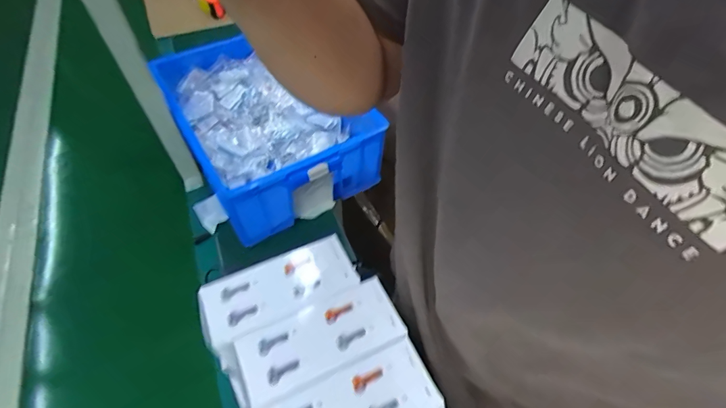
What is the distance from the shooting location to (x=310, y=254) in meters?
0.438

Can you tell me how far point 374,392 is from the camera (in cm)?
35.5

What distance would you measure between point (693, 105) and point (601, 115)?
3.9cm

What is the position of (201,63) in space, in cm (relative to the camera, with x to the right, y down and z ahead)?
(-38.2, -33.2, 91.0)

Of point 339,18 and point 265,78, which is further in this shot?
point 265,78

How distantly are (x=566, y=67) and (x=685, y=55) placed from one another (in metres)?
0.051

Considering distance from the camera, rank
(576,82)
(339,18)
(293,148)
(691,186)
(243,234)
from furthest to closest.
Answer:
(293,148) → (243,234) → (339,18) → (576,82) → (691,186)

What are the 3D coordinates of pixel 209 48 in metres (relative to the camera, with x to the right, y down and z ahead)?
(-0.367, -0.370, 0.917)

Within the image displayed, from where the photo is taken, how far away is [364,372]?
1.197 ft

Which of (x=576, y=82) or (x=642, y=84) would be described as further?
(x=576, y=82)

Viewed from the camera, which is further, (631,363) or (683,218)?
(631,363)

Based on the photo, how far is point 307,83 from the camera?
29.2 cm

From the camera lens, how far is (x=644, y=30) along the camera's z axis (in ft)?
0.537

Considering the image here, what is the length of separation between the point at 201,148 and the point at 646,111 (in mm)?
868

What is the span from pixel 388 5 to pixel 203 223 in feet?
2.131

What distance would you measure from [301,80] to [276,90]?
0.709 metres

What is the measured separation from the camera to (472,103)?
247mm

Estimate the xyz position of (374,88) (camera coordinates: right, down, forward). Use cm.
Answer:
(1.1, -10.5, 34.9)

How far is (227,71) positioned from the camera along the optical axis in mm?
935

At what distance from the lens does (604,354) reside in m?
0.230

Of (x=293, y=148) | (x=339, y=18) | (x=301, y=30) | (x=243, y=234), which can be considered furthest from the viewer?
(x=293, y=148)

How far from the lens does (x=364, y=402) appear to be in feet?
1.146
